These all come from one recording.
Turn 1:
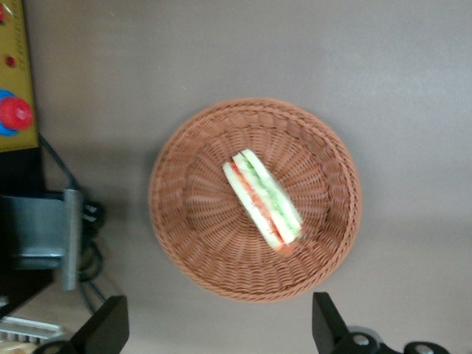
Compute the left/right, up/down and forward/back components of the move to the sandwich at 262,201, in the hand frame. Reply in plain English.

To get to the sandwich at 262,201: 0.5 inches right, 0.1 inches up and 9.2 inches forward.

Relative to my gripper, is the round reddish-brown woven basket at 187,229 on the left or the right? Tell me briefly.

Left, that's it.

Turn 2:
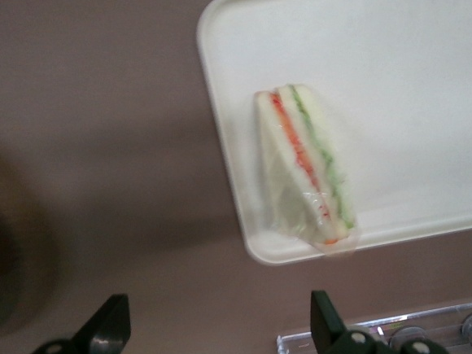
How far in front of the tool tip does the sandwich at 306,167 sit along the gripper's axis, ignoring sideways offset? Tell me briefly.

Estimated 6.4 inches.

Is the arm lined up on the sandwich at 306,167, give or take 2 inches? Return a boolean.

false

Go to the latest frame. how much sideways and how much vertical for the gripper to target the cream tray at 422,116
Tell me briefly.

6.8 inches right and 4.0 inches up in the gripper's frame.

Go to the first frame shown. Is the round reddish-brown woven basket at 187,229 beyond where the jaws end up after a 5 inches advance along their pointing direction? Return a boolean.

true

